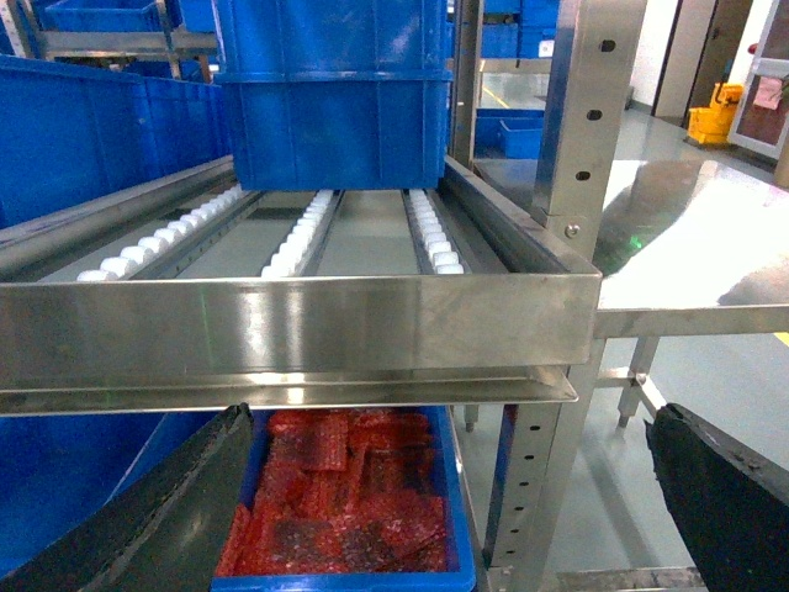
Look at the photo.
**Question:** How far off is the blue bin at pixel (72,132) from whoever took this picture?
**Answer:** Roughly 58.1 centimeters.

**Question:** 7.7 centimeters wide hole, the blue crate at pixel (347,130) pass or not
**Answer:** No.

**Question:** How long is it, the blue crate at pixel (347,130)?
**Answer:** Roughly 31.5 centimeters.

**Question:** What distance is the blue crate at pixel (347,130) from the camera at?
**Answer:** Roughly 73.4 centimeters.

